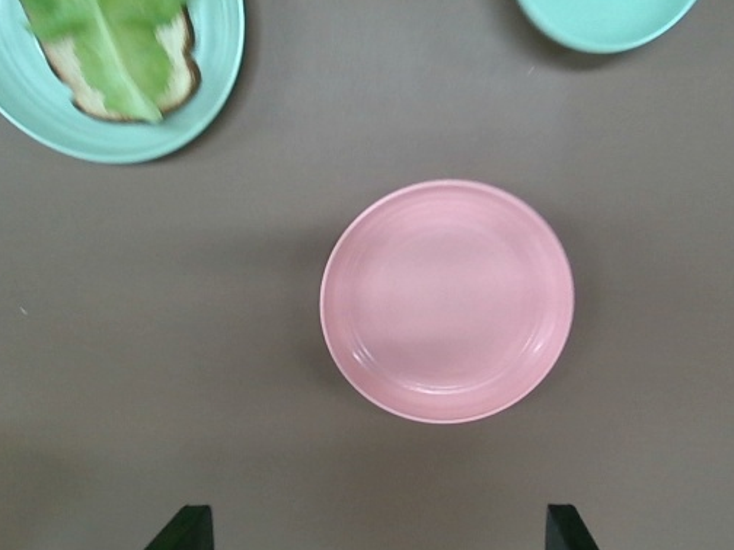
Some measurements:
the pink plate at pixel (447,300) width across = 8 inches
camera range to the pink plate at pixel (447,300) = 18 inches
